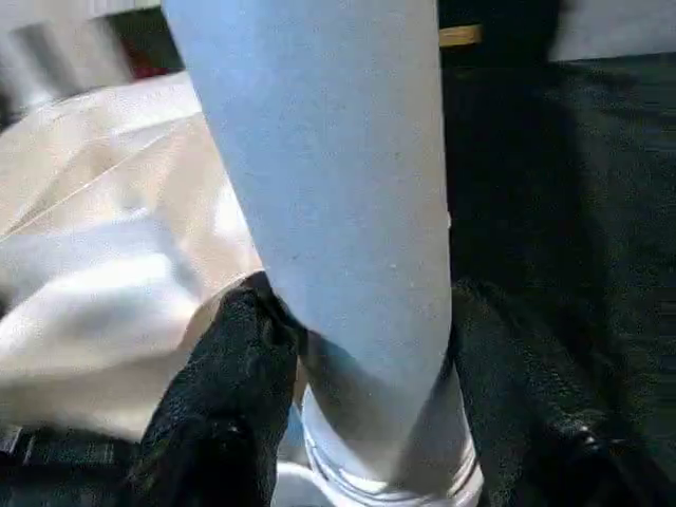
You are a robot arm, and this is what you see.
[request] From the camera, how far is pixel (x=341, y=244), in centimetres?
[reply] About 7.3 centimetres
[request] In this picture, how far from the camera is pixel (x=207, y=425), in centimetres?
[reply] About 6.5 centimetres
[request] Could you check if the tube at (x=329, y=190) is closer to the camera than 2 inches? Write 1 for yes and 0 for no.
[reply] 0
